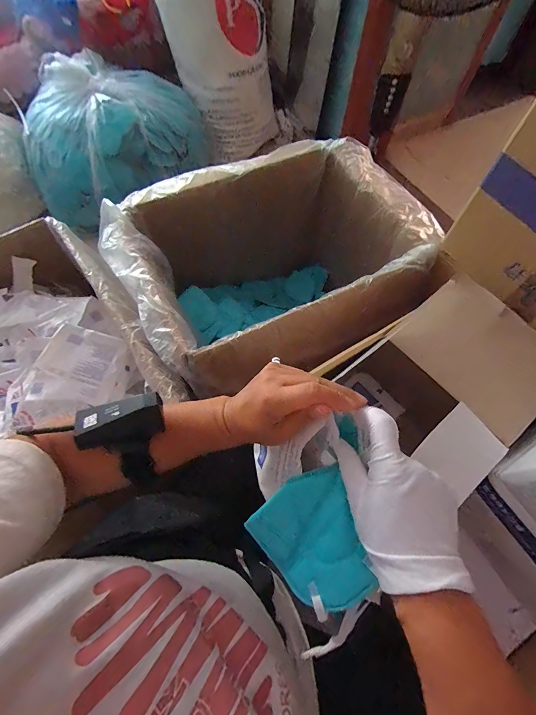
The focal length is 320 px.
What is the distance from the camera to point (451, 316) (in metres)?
0.62

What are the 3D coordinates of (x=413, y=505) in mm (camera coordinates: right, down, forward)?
(102, 104, 222)

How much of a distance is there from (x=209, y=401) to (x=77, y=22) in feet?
6.25

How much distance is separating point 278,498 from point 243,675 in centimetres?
13.3

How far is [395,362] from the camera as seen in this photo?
679mm

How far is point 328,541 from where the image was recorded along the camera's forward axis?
27.1 cm

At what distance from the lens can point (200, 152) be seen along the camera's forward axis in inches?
56.18

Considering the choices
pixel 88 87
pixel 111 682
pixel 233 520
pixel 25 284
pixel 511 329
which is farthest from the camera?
pixel 88 87

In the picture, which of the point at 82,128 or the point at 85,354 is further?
the point at 82,128

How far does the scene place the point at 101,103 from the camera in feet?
3.72

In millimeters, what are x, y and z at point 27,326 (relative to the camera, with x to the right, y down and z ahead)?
(-477, -61, 628)

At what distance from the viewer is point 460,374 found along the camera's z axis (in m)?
0.64

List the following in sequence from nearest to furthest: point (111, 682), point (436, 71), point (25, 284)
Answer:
point (111, 682) < point (25, 284) < point (436, 71)

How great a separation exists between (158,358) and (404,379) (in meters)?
0.51

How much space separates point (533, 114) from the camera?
17.55 inches

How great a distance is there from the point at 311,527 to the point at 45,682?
190mm

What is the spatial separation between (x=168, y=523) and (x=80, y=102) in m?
1.49

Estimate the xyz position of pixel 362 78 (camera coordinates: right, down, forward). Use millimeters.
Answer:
(409, -1203, 1364)

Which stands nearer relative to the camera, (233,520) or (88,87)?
(233,520)

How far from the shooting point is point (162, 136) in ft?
4.17

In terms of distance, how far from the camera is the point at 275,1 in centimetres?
152.0

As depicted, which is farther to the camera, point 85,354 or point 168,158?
point 168,158

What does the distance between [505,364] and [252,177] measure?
27.79 inches
